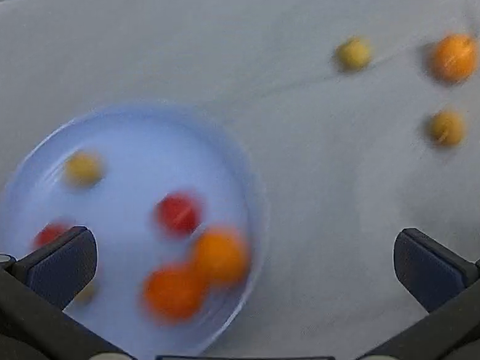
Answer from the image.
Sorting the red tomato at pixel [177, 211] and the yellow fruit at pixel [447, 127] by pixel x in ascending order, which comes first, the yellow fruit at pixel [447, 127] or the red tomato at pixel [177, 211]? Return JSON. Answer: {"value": "the red tomato"}
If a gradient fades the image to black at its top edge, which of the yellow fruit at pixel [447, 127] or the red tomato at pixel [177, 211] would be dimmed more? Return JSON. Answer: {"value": "the yellow fruit"}
